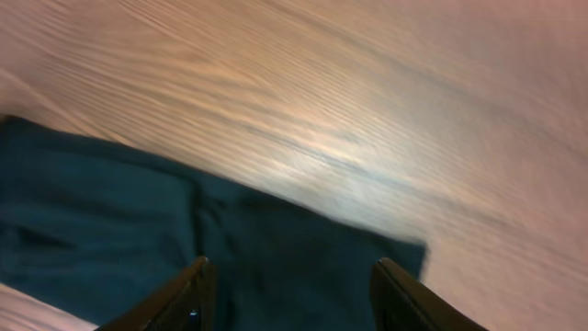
the black fabric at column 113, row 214 distance from fingertips	284 millimeters.
